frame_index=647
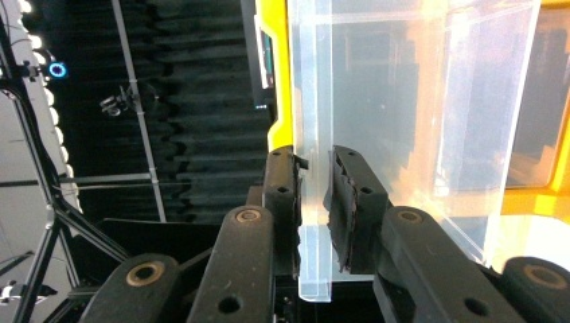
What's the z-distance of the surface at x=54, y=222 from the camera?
around 1277 mm
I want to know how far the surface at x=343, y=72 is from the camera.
around 168 mm
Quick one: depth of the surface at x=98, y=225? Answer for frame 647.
around 1355 mm
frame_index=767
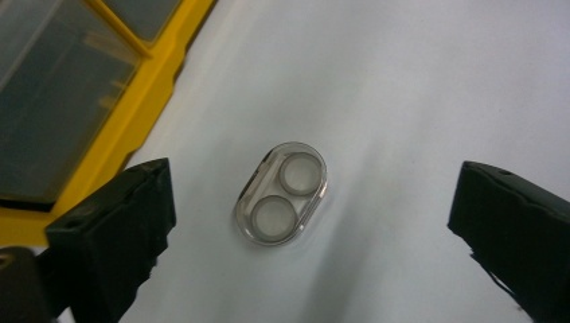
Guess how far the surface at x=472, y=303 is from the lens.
around 155 mm
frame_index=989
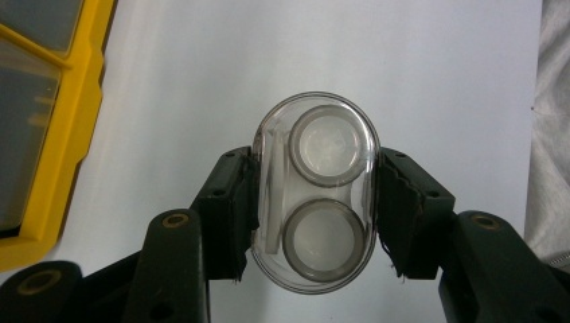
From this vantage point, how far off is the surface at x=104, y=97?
around 228 mm
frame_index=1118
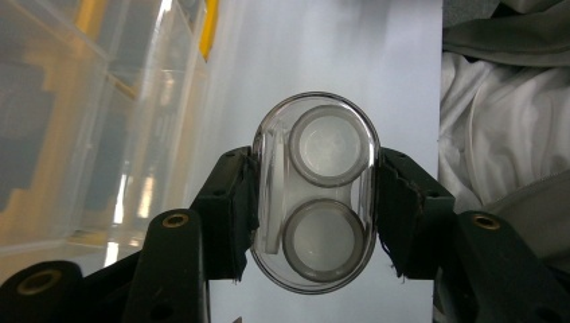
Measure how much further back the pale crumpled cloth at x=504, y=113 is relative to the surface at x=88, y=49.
around 246 mm
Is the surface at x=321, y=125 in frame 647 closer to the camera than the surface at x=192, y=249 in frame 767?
yep
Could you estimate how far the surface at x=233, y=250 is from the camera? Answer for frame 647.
around 61 mm
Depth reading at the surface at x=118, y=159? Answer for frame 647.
around 2271 mm
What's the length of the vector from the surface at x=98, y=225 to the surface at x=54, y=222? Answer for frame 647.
around 169 mm
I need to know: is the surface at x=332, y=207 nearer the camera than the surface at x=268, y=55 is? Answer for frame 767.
yep
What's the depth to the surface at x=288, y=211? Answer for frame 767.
around 167 mm
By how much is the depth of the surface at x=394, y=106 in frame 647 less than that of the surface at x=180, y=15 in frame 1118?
144 mm
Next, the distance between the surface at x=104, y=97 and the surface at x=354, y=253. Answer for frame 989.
around 230 mm
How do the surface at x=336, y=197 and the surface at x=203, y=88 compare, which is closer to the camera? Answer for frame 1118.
the surface at x=336, y=197
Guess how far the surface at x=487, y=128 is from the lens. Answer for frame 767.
around 178 mm
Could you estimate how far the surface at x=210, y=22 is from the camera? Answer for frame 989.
around 234 mm
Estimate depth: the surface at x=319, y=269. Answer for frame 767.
around 171 mm
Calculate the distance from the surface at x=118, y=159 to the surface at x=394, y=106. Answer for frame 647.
around 2500 mm
